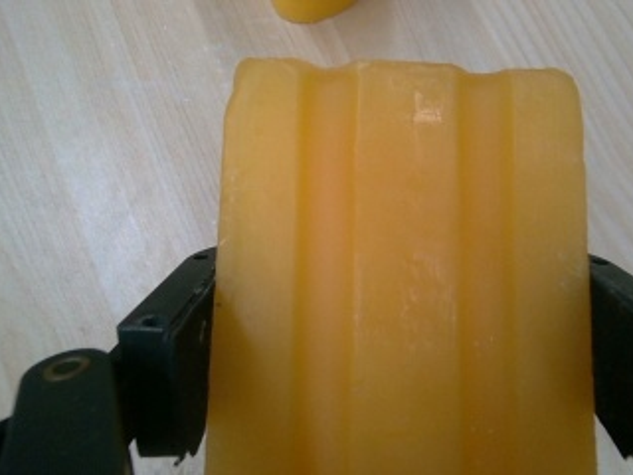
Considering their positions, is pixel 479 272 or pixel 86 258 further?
pixel 86 258

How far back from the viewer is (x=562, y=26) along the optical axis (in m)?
0.181

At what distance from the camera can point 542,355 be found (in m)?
0.072

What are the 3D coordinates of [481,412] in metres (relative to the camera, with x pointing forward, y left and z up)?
(0.072, -0.028, -0.030)

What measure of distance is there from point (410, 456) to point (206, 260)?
0.173 feet

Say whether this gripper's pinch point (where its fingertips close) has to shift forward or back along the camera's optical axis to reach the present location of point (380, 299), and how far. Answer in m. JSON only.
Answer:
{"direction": "back", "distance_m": 0.038}

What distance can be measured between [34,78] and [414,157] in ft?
0.573

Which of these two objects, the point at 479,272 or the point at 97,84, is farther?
the point at 97,84

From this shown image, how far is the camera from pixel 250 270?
3.04 inches

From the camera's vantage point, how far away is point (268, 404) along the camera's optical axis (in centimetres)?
7.5

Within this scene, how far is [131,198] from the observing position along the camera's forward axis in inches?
6.70

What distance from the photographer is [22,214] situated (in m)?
0.170

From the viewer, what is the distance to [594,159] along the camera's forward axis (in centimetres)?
16.9

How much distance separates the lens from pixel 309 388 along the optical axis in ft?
0.244

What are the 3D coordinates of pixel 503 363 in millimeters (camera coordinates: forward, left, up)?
(72, -32, -22)

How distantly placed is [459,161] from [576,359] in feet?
0.133

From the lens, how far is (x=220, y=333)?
0.077 m

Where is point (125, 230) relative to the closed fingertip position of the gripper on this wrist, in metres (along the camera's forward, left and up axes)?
(0.056, 0.089, 0.009)

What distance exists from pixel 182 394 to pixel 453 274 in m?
0.049

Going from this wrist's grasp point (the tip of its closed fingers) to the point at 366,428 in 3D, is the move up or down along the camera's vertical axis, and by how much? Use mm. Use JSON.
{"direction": "down", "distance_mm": 26}

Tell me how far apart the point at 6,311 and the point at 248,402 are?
0.133 m

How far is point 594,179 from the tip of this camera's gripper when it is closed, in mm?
116

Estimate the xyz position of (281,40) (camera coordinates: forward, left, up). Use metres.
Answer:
(0.182, 0.014, 0.083)

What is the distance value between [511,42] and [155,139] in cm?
15.5
